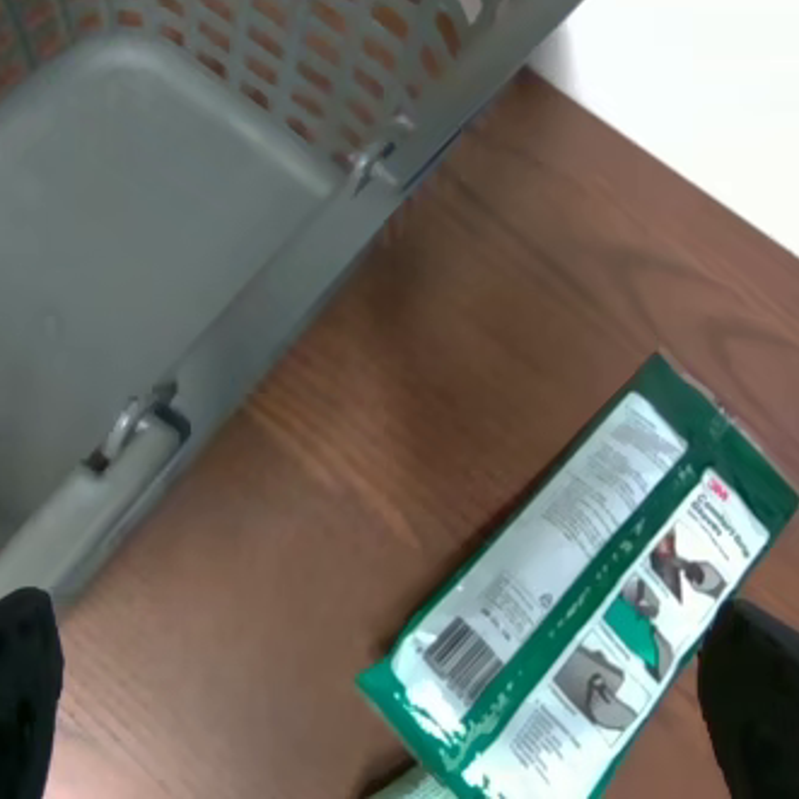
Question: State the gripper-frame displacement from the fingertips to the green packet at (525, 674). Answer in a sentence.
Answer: Using the gripper's own axes, the move from the fingertips to the green packet is 7.4 cm right, 26.6 cm down and 23.7 cm forward.

